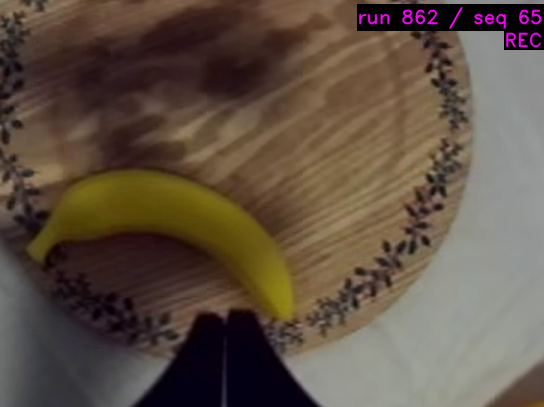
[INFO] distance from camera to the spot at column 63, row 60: 308 mm
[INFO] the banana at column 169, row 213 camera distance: 293 mm
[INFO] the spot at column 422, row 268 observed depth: 347 mm
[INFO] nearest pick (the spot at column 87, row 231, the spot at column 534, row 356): The spot at column 87, row 231
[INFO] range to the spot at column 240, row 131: 333 mm
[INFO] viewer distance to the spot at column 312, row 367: 347 mm
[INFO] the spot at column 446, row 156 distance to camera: 352 mm
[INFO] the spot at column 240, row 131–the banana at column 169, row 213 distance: 70 mm
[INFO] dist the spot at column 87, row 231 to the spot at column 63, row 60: 100 mm
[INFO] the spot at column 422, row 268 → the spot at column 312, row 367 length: 91 mm
